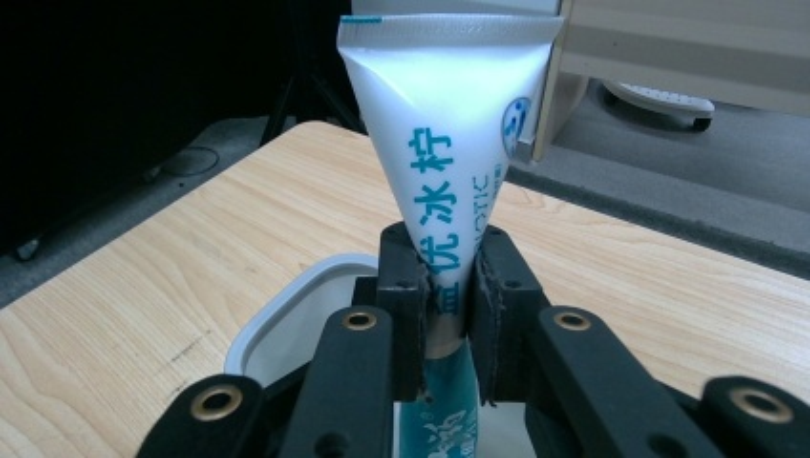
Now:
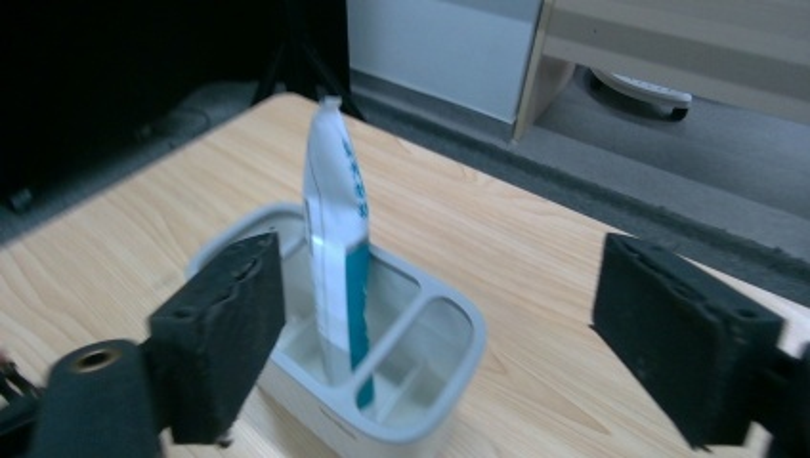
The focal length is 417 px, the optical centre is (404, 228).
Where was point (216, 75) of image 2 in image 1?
[225, 111]
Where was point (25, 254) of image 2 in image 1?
[14, 322]
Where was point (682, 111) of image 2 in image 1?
[705, 121]
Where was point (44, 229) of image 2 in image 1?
[39, 290]
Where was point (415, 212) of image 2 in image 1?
hidden
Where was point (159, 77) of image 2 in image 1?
[167, 116]
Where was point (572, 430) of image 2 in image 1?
out of view
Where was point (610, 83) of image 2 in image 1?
[625, 96]
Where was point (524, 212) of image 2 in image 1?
[610, 240]
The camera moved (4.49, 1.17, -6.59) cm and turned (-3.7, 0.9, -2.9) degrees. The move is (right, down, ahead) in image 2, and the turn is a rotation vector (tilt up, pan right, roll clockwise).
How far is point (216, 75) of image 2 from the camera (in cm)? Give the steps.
In image 1: (225, 111)
Lens distortion: small
With the camera's turn undone = (225, 111) rotated by (3.7, -0.9, 2.9) degrees = (220, 71)
Disparity in x = 220 - 216 = 4 px, too small to triangulate
Estimated depth ~ 152.8 cm
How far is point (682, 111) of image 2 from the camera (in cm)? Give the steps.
In image 1: (705, 121)
Lens distortion: small
With the camera's turn undone = (705, 121) rotated by (3.7, -0.9, 2.9) degrees = (706, 109)
Disparity in x = 706 - 682 = 24 px
Pixels from centre = 706 - 404 = 302 px
Depth = (focal length * move right - pixels from centre * move ahead) / disparity = (417 * 4.49 - 302 * (-6.59)) / 24 = (1872.33 - (-1990.18)) / 24 = 3862.51 / 24 = 160.9 cm
